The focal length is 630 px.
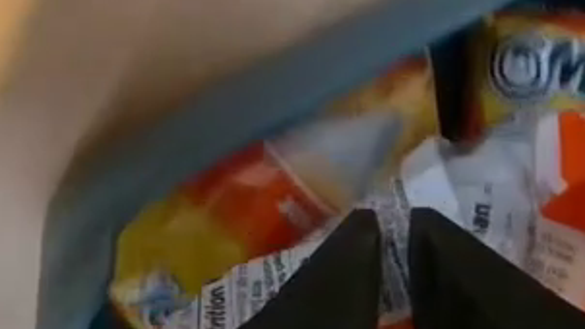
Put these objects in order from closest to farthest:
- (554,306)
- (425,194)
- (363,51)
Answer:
(554,306), (425,194), (363,51)

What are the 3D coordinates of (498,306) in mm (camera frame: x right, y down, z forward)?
(23, 16, 69)

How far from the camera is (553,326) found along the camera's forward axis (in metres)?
0.065

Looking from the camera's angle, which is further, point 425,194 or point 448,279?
point 425,194

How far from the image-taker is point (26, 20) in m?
0.153

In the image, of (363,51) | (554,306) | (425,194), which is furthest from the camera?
(363,51)

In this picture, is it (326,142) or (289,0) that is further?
(289,0)

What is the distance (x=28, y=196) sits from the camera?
17.5cm

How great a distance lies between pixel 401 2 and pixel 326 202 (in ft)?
0.247

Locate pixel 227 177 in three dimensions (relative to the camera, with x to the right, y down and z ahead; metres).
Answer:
(-0.015, 0.003, 0.153)

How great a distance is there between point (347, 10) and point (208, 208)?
8.1cm

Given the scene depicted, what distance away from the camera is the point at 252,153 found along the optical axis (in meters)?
0.155

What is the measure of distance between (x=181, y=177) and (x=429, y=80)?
0.069m

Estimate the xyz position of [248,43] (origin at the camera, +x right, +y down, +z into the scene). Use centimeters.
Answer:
(-1.3, -3.6, 18.3)

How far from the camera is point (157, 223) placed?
5.97 inches

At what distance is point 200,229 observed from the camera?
150 mm

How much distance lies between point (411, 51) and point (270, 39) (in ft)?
0.156

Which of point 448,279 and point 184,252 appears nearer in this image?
point 448,279

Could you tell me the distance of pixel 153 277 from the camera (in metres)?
0.147

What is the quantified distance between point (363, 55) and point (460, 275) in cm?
9.6

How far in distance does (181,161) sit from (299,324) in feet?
0.305

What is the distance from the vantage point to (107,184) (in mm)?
166

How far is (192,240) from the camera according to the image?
0.149m
